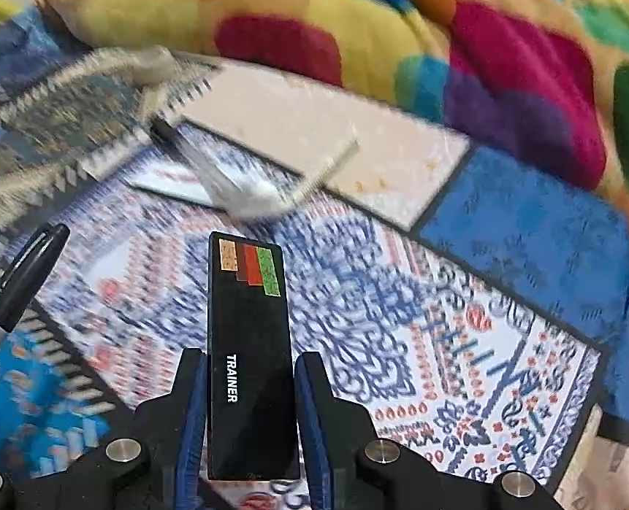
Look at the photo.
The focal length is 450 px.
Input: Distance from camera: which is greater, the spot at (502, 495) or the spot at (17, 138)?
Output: The spot at (17, 138).
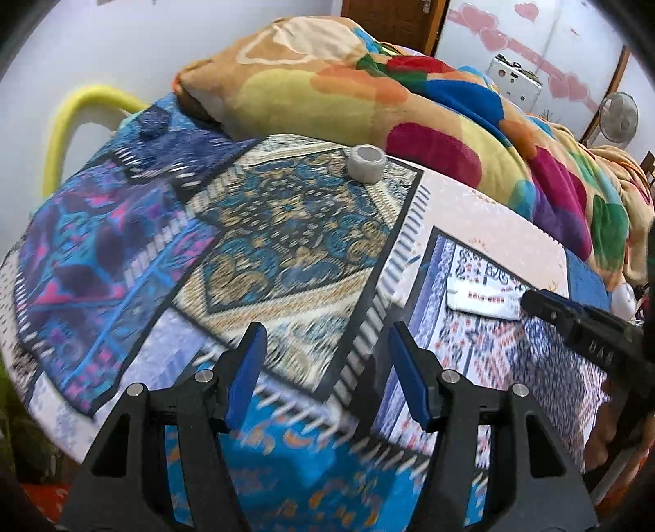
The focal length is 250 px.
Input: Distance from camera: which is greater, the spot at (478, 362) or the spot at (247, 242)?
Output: The spot at (247, 242).
